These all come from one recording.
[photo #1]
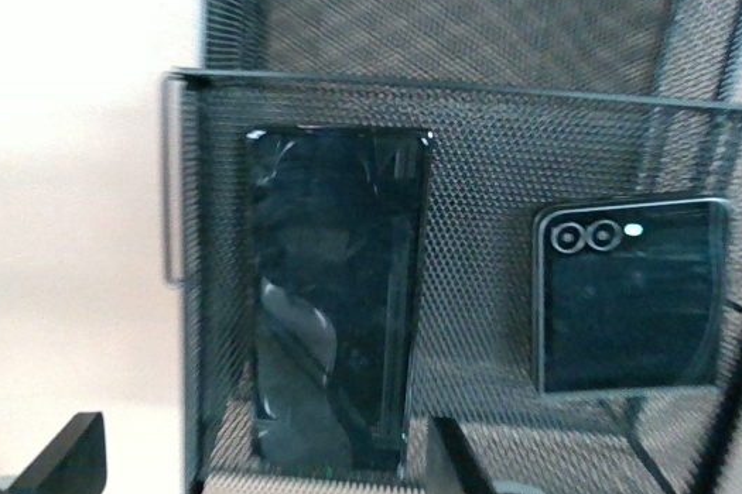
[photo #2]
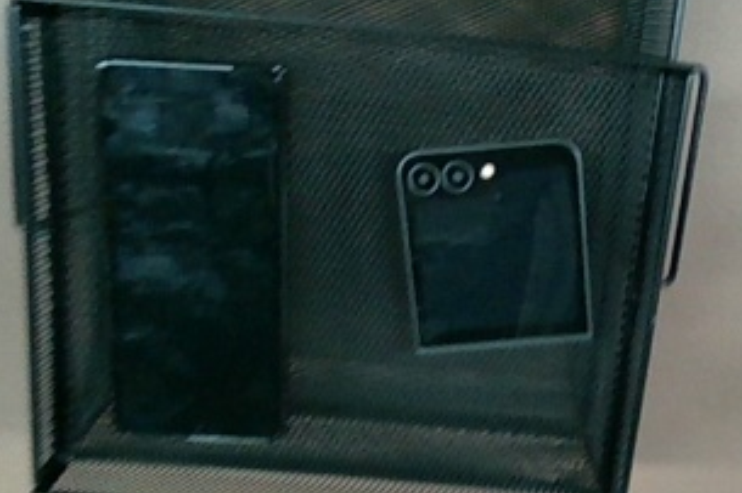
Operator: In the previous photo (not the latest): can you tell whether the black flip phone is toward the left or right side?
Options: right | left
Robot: right
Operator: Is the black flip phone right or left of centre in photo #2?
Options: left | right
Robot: left
